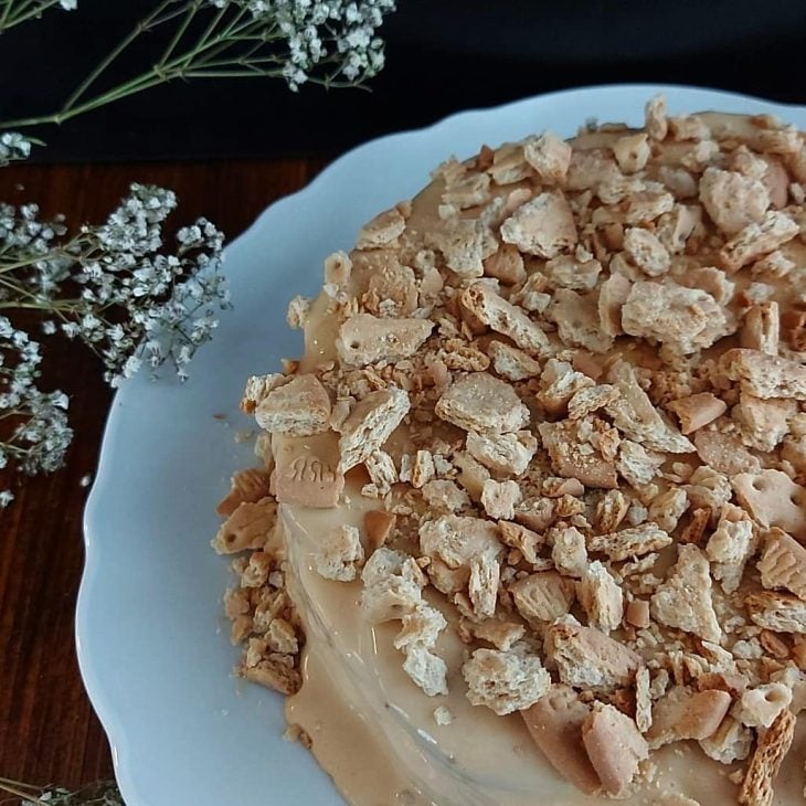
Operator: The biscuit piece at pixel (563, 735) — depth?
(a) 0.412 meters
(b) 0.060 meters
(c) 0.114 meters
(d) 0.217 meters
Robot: a
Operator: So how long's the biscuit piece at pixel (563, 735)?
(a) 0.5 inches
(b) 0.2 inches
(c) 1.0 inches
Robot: c
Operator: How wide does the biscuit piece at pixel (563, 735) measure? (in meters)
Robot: 0.015 meters
